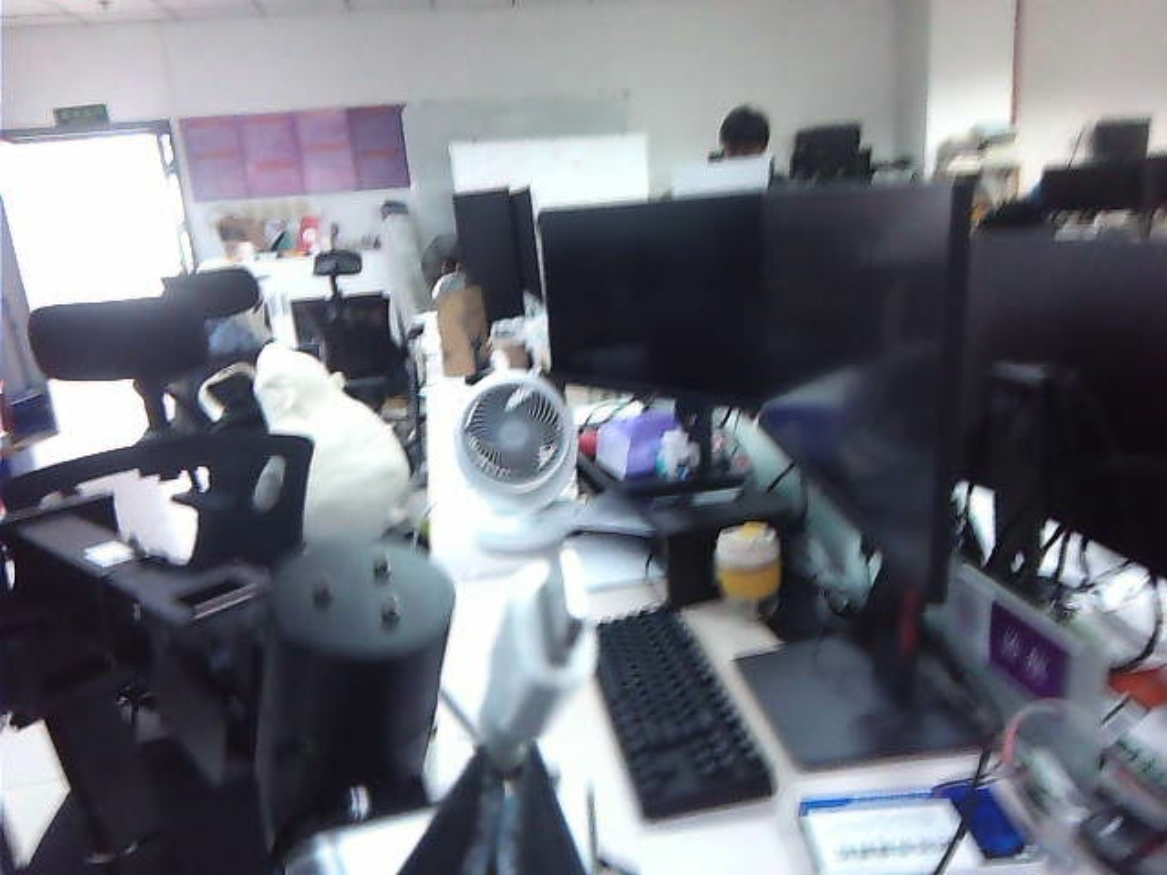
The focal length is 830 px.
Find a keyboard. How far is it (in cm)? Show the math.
Location: (684, 717)
Opposite edges: (615, 735), (729, 696)
Apparent span = √((729 − 615)² + (735 − 696)²) = 120 px
True span ≈ 14.0 cm
Depth = focal length × true span / apparent span = 830 × 14.0 / 120 = 96.8 cm
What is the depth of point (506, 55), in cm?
493.1
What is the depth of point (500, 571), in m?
1.397
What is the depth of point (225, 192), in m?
5.094
